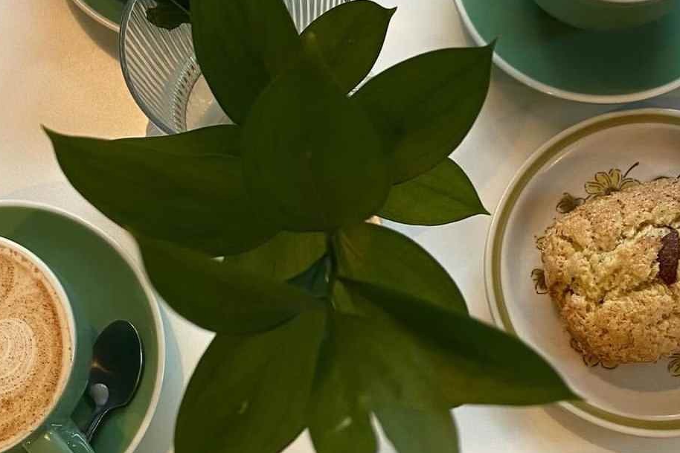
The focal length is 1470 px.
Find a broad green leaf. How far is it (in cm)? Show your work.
Pixel: (460, 353)
Edge pixels: (340, 280), (571, 399)
Size in pixels = √((571 - 340)² + (399 - 280)²) = 260 px
True size ≈ 7.7 cm
Depth = focal length × true size / size in pixels = 1470 × 7.7 / 260 = 43.5 cm
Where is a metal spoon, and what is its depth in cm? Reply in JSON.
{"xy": [105, 398], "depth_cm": 66.6}
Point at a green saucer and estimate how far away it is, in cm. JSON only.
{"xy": [585, 48], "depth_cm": 69.4}
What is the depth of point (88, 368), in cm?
66.5
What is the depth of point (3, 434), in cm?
63.6
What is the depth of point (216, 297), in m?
0.45
